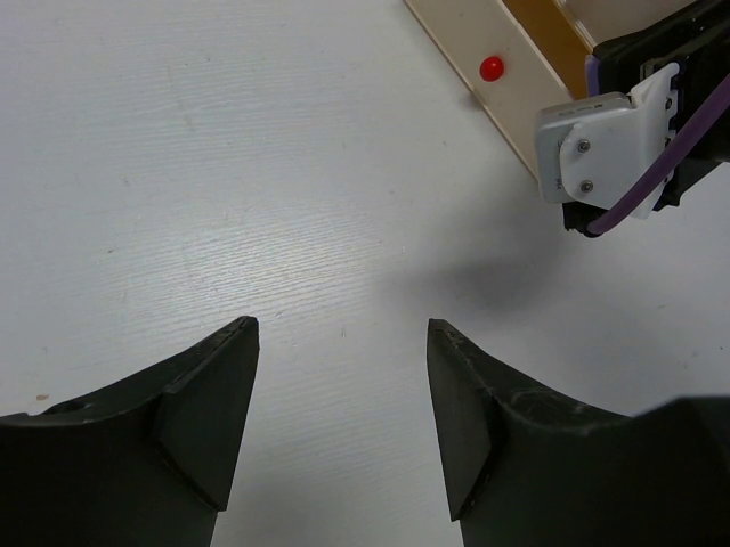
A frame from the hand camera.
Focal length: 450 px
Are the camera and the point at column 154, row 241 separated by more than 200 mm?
yep

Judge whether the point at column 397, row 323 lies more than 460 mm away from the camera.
nope

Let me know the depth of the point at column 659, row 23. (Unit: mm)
Around 247 mm.

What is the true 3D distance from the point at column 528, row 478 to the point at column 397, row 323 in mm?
Straight line: 285 mm.

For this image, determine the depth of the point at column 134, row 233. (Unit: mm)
It's 312 mm away.

